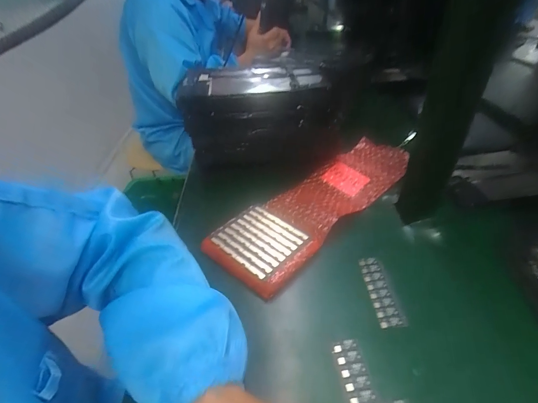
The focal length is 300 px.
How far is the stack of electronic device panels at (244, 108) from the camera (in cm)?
55.5
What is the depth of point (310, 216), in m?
0.48
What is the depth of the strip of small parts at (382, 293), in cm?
35.7
